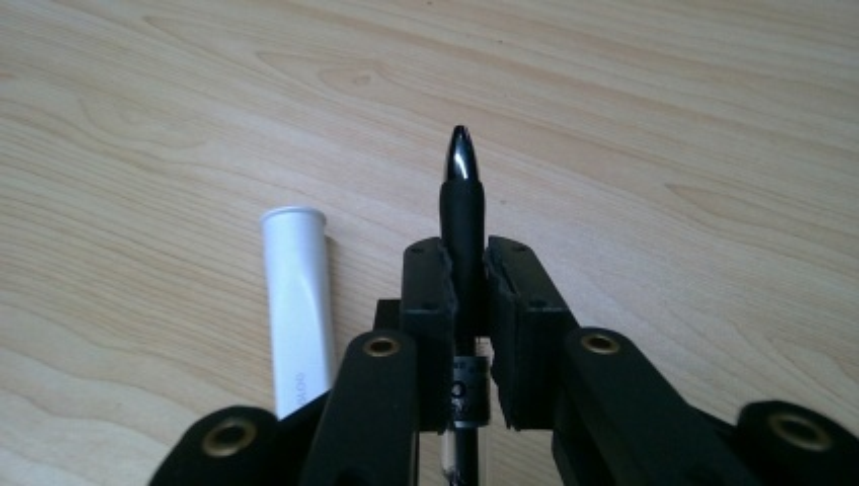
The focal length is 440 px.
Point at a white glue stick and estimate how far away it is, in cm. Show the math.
Location: (294, 225)
Edge pixels: (270, 312), (328, 308)
Apparent size = √((328 − 270)² + (312 − 308)²) = 58 px
Physical size ≈ 2.1 cm
Depth = focal length × physical size / apparent size = 440 × 2.1 / 58 = 15.9 cm
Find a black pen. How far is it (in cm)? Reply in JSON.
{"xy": [460, 199], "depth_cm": 9.8}
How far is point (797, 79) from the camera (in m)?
0.222
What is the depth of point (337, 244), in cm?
19.1
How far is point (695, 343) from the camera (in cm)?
17.1
